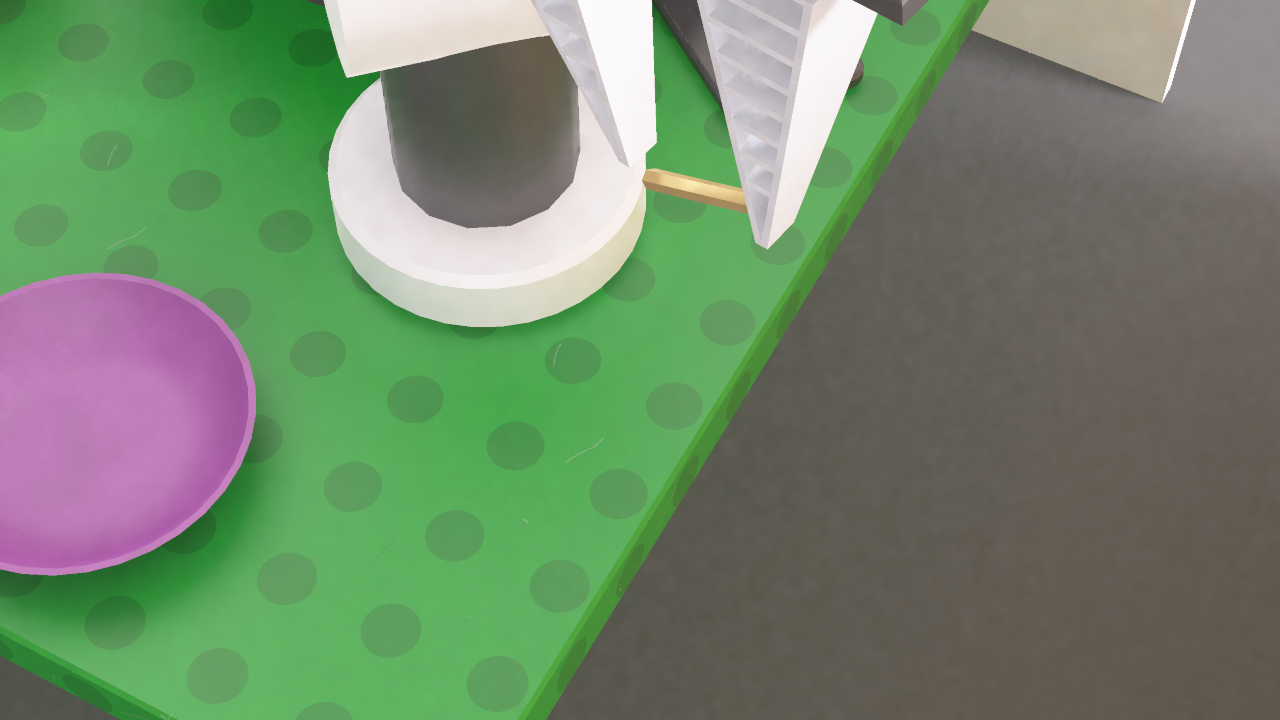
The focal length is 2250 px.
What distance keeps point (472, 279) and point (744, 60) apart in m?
0.483

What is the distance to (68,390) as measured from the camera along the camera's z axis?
3.037ft

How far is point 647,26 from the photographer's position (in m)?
0.501

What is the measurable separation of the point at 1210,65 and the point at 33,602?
1258 mm

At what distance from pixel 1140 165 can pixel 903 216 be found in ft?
0.655

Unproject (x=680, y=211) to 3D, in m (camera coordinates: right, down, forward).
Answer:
(0.018, -0.065, 0.983)

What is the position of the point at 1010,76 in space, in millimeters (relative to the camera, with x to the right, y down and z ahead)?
(305, -233, 1853)

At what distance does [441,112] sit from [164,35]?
0.225 meters

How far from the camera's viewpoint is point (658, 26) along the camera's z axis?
1045mm

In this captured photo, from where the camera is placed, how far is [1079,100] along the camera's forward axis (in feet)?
6.032

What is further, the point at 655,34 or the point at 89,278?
the point at 655,34

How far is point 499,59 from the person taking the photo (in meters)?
0.851

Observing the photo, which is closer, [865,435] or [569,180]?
[569,180]

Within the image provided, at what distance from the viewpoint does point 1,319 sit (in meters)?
0.925

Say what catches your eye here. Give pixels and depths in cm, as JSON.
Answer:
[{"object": "bowl", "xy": [113, 419], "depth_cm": 91.8}]

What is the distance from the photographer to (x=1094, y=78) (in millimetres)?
1852

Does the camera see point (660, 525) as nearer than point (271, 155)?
Yes

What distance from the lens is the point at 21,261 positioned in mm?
968
